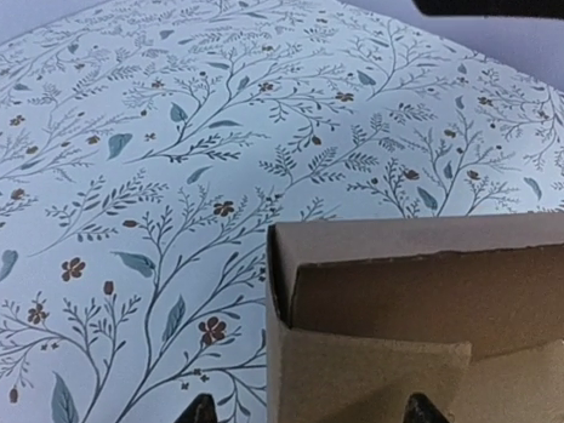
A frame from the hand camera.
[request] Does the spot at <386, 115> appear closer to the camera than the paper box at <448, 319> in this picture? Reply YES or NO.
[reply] NO
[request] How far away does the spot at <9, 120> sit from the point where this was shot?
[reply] Estimated at 331 mm.
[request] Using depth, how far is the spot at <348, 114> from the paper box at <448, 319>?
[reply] The distance is about 226 mm.
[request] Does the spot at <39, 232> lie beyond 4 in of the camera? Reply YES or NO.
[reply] YES
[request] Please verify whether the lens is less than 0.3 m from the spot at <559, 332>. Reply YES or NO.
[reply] YES
